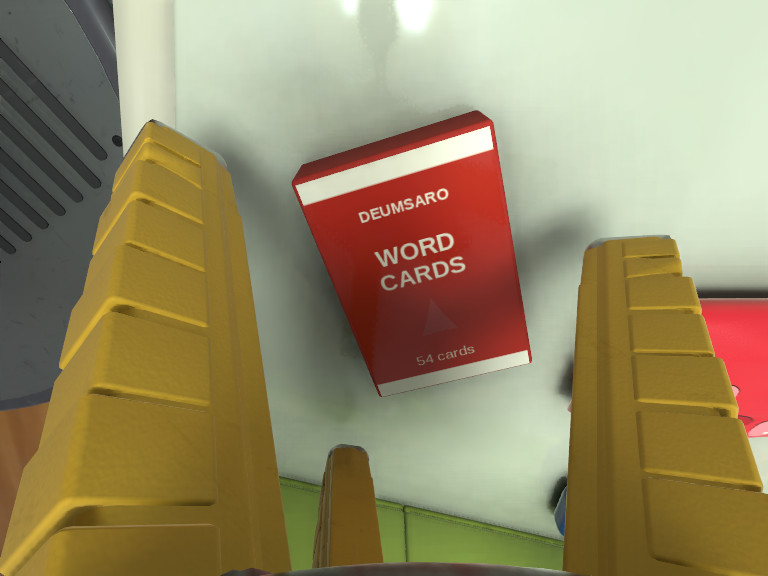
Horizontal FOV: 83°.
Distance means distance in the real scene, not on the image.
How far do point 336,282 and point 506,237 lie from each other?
56 millimetres

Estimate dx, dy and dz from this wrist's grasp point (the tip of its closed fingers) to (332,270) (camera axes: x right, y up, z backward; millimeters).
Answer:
(-18, 13, -4)

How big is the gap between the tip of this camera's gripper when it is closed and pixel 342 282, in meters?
0.019

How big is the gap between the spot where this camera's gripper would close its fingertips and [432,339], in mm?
27

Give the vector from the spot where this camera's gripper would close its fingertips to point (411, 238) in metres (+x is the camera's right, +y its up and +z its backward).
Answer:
(0.008, 0.023, 0.001)

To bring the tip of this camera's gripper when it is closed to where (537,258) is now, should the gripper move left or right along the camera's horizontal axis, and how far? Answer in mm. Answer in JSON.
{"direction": "right", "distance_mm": 56}

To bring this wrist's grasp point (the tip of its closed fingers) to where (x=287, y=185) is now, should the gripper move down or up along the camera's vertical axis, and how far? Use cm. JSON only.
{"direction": "up", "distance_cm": 4.2}

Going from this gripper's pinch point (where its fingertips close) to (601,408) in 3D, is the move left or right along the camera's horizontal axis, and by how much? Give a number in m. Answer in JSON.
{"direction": "right", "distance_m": 0.037}

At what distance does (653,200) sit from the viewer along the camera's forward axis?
150mm

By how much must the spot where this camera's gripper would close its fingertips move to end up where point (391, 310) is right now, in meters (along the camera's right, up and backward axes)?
(0.002, 0.000, -0.012)

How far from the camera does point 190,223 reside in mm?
79

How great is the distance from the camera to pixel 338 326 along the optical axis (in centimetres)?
17.6

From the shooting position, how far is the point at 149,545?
40 mm

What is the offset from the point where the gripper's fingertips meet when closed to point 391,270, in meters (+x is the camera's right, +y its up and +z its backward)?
(0.002, 0.013, -0.005)

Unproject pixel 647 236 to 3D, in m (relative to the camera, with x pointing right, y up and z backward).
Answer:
(0.069, 0.014, -0.114)

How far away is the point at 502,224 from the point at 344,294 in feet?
0.182

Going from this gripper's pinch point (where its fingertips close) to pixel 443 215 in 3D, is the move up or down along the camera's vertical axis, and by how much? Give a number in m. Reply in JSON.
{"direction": "up", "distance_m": 0.030}

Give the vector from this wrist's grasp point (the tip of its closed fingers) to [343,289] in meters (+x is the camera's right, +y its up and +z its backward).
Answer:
(-0.014, 0.007, -0.008)

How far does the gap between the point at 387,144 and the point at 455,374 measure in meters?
0.086

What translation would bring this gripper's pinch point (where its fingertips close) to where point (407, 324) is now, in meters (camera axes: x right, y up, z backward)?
(0.007, -0.005, -0.015)
